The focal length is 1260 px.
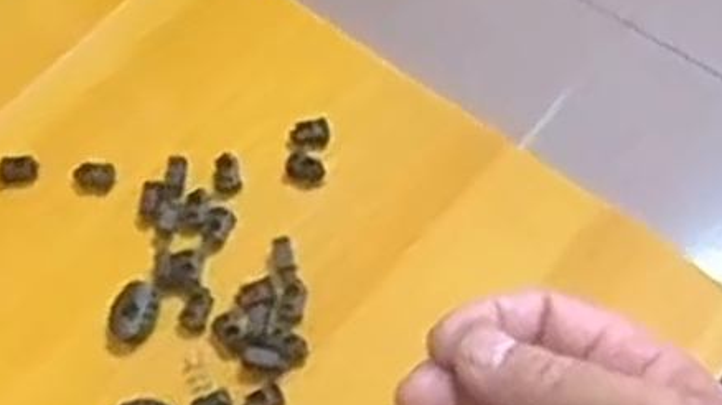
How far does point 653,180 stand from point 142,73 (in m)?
0.763

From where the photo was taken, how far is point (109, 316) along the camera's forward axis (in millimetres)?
481

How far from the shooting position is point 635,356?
0.367 metres

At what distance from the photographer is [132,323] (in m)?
0.480

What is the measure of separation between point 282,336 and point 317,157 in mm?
75

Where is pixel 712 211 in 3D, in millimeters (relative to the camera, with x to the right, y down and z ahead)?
(331, 9, 1167)

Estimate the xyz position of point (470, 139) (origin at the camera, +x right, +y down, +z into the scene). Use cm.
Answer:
(4.3, -2.5, 49.1)

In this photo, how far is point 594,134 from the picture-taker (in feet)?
4.005

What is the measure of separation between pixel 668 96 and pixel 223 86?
27.56 inches

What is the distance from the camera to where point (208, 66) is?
53.2 cm

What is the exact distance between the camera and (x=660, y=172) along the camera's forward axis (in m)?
1.188

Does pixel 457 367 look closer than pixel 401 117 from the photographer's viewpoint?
Yes

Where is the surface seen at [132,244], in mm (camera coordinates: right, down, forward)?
(-88, 16, 502)

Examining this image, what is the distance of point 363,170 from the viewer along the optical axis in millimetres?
497

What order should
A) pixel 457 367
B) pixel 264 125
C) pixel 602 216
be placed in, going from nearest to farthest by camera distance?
pixel 457 367
pixel 602 216
pixel 264 125

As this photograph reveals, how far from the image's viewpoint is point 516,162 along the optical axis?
480 millimetres

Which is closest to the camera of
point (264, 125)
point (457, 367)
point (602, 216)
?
point (457, 367)

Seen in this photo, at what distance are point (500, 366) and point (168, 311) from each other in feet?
0.579

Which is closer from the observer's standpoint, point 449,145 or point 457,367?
point 457,367

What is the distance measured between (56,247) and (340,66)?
133mm

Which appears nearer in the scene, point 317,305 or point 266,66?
point 317,305

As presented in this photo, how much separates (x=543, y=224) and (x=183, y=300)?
0.137 meters

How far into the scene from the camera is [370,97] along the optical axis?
51.2 cm
